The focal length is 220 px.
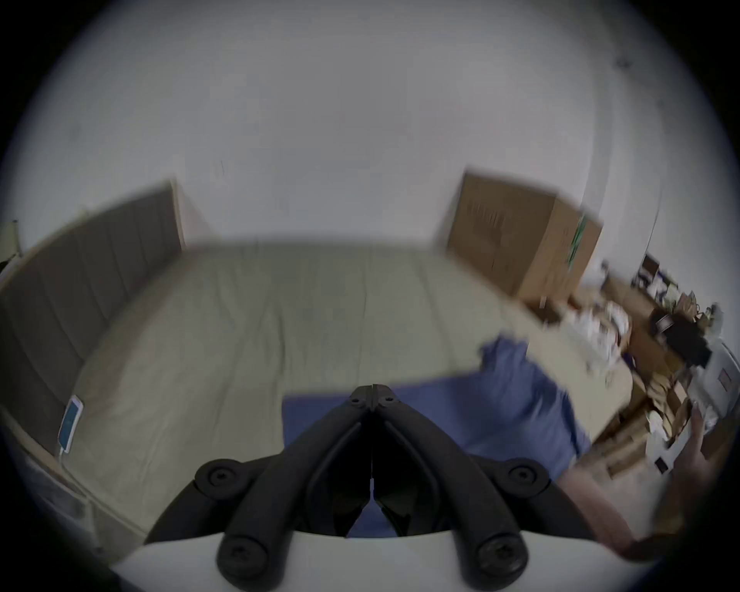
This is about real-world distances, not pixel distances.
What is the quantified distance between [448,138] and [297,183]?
79.2 cm

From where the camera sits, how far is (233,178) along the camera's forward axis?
79.3 centimetres

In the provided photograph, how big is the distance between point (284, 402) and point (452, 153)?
1264 millimetres

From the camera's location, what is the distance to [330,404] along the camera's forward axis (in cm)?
35.8

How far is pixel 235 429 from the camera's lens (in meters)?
0.281

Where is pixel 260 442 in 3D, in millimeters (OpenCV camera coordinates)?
(-178, 236, 276)

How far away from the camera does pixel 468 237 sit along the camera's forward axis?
105.0cm

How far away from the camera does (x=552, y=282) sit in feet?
2.486

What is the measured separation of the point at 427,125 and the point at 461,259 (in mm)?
721

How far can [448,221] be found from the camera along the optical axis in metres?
1.172

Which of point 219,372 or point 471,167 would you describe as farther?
point 471,167

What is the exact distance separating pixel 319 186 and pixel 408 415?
105.1 centimetres

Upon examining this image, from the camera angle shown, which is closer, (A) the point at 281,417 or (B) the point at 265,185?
(A) the point at 281,417

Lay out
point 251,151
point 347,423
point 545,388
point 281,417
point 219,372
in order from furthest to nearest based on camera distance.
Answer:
1. point 251,151
2. point 545,388
3. point 219,372
4. point 281,417
5. point 347,423

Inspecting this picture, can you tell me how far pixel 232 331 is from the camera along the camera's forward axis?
0.460 meters

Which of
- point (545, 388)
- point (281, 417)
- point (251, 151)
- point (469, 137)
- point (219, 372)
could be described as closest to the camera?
point (281, 417)

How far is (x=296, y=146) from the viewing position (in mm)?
795

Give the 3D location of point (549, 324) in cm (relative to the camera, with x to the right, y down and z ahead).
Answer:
(72.0, 11.2, 68.8)

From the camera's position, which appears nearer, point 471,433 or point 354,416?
point 354,416

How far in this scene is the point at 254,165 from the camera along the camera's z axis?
31.11 inches

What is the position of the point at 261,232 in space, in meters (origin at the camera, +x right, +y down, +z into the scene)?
(-0.541, -0.319, 0.981)

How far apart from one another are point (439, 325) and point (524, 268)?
0.463 meters

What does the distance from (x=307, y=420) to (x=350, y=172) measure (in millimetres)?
994
